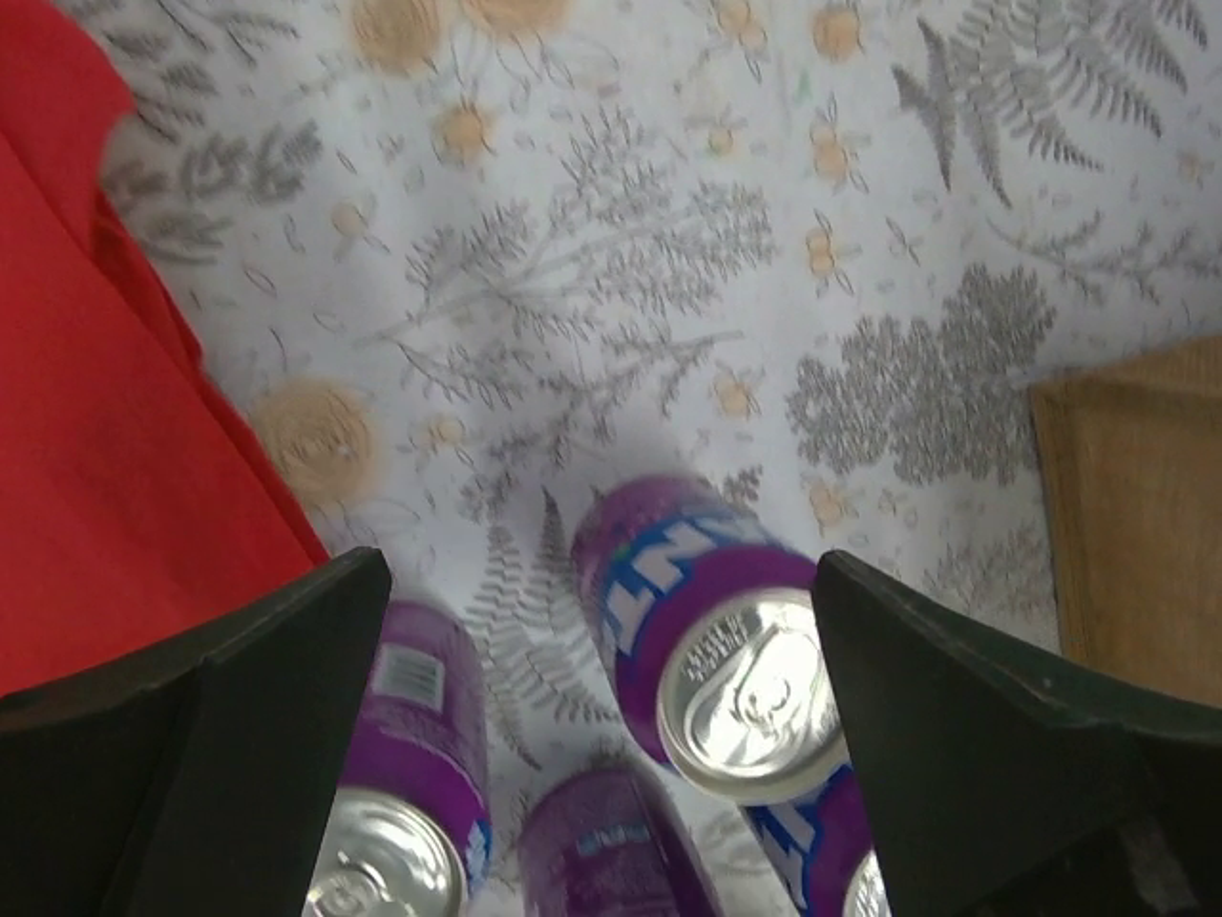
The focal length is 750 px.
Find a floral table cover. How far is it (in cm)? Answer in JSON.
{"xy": [503, 256], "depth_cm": 25.7}
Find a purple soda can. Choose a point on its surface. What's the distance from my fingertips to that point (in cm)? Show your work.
Where the fingertips would meet: pixel (596, 562), depth ≈ 14.9 cm
Purple soda can: pixel (604, 845), depth ≈ 24.5 cm
Forward = object depth - fingertip depth = 24.5 - 14.9 = 9.6 cm
Right of the fingertips ≈ 0.0 cm
Down from the fingertips ≈ 10.6 cm
Distance = √(forward² + right² + down²) = √(9.6² + 0.0² + 10.6²) = 14.3 cm
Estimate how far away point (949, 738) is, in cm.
9.0
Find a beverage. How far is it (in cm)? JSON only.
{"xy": [694, 597], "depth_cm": 17.4}
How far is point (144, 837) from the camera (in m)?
0.073
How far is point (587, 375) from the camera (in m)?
0.269
